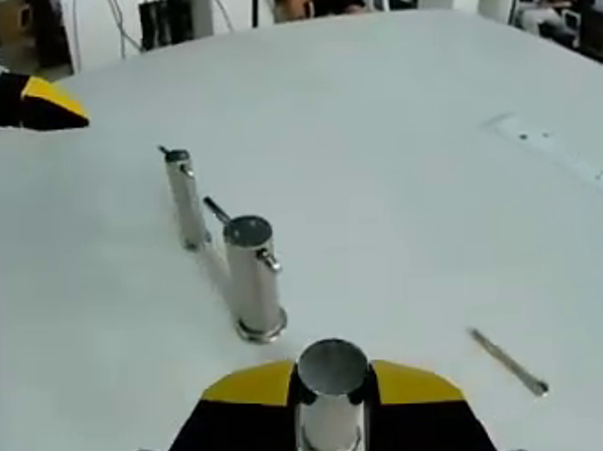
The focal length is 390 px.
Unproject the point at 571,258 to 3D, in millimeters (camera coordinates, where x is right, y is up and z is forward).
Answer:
(182, -26, 218)

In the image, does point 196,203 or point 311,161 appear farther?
point 311,161

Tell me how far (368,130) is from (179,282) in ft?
0.705

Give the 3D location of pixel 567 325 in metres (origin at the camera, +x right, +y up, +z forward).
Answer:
(0.151, -0.061, 0.179)

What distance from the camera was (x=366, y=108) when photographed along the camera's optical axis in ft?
1.215

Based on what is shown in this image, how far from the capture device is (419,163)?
0.298 m

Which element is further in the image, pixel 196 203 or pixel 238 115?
pixel 238 115

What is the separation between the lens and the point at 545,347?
17.1 centimetres

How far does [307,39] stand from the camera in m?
0.556

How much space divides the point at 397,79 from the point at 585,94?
1.087 feet

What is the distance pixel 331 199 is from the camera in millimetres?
264

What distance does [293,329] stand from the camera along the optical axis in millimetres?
189

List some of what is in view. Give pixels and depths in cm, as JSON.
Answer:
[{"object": "thin loose metal cotter pin", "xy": [508, 362], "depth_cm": 16.8}]

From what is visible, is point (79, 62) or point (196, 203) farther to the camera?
point (79, 62)

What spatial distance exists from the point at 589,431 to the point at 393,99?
354 mm

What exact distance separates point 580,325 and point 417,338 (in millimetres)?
103

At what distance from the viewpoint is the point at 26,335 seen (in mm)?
173

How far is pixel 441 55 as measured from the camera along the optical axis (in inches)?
20.57
